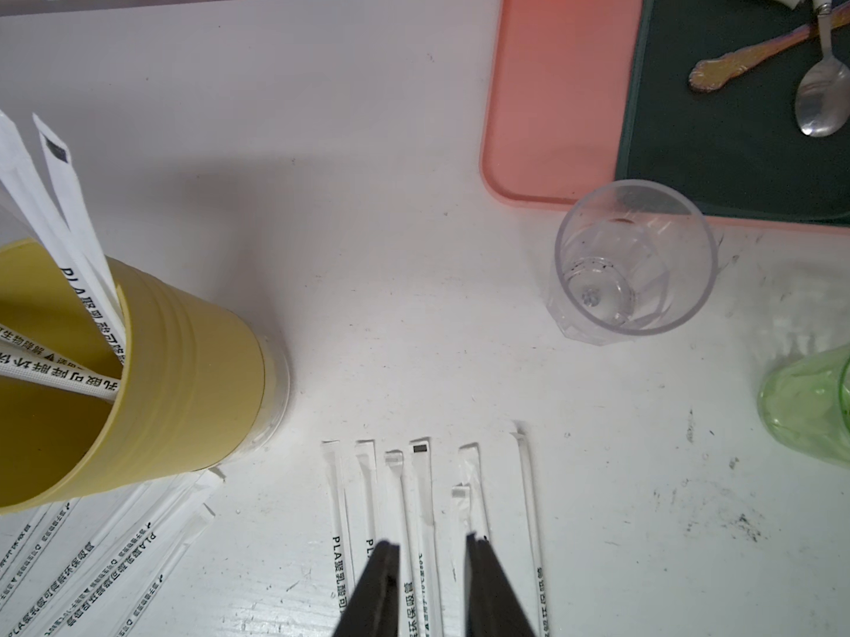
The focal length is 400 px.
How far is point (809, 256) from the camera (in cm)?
28.8
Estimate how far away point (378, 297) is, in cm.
32.4
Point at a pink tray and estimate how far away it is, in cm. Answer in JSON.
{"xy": [551, 109], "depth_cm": 33.3}
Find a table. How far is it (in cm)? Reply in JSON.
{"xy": [391, 351], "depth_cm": 31.5}
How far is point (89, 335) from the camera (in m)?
0.248
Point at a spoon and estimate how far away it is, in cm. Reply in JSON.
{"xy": [824, 104], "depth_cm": 29.4}
